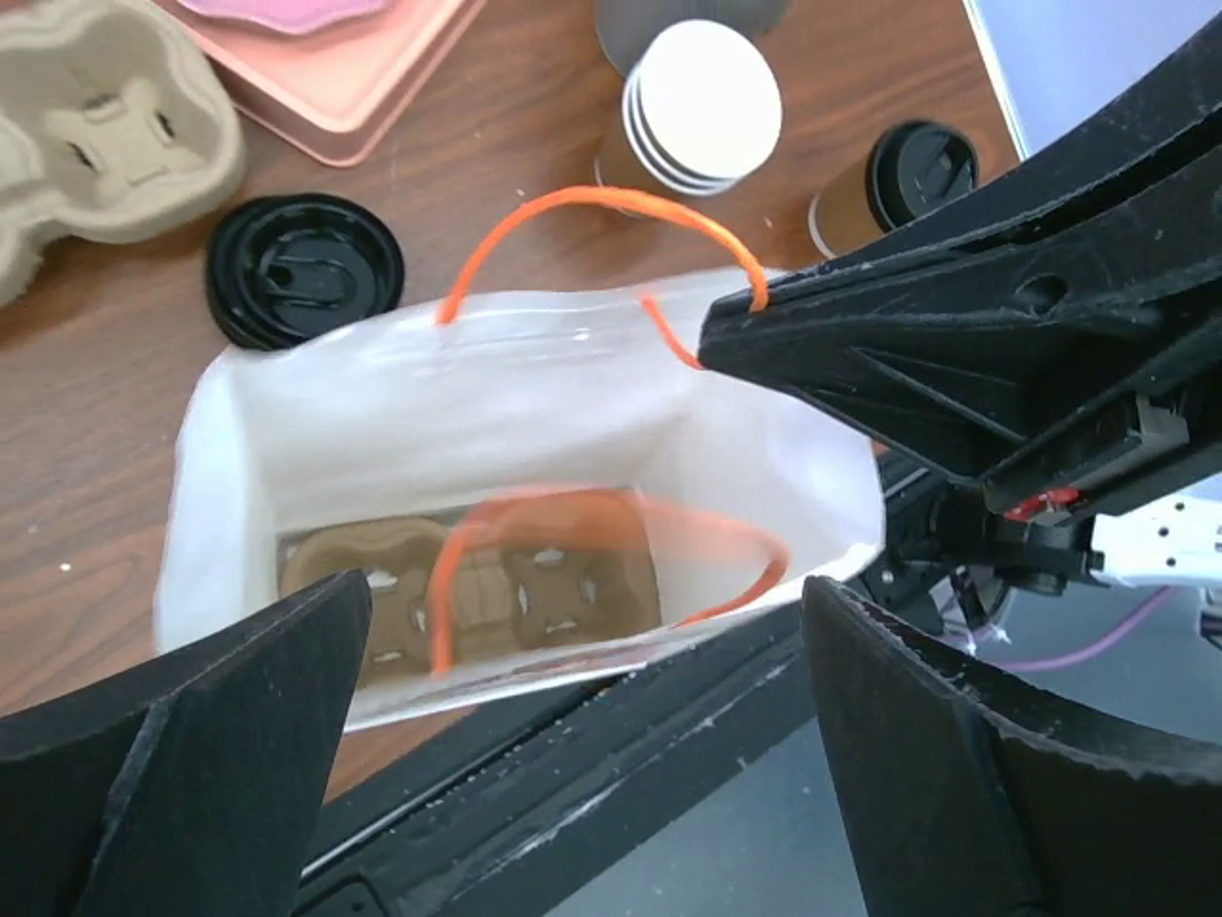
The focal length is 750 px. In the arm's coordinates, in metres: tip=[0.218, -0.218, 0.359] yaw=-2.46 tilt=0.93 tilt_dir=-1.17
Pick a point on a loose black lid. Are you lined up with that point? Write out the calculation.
Loose black lid: pixel (302, 272)
Going straight down, the gripper lands at: (420, 527)
Offset right in the image ≈ -0.066 m
Offset up in the image ≈ 0.140 m
Image right, in the arm's axes = (cos(yaw), sin(yaw)) = (cos(-2.46), sin(-2.46)) = (-0.777, -0.630)
Image up, in the arm's axes = (-sin(yaw), cos(yaw)) = (0.630, -0.777)
Move = offset right × image right + offset up × image up = -0.066 × (-0.777, -0.630) + 0.140 × (0.630, -0.777) = (0.139, -0.067) m
Goal = tip + move = (0.218, -0.218) + (0.139, -0.067) = (0.357, -0.285) m
Distance to move = √(0.139² + (-0.067)²) = 0.154 m
Lined up (within 0.02 m)? 0.154 ≥ 0.02, so no
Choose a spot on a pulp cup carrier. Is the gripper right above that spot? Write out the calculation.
Pulp cup carrier: pixel (516, 593)
Going straight down, the gripper lands at: (420, 527)
Offset right in the image ≈ 0.058 m
Offset up in the image ≈ -0.042 m
Image right, in the arm's axes = (cos(yaw), sin(yaw)) = (cos(-2.46), sin(-2.46)) = (-0.777, -0.630)
Image up, in the arm's axes = (-sin(yaw), cos(yaw)) = (0.630, -0.777)
Move = offset right × image right + offset up × image up = 0.058 × (-0.777, -0.630) + (-0.042) × (0.630, -0.777) = (-0.072, -0.004) m
Goal = tip + move = (0.218, -0.218) + (-0.072, -0.004) = (0.146, -0.222) m
Distance to move = √((-0.072)² + (-0.004)²) = 0.072 m
Lined up (within 0.02 m)? 0.072 ≥ 0.02, so no
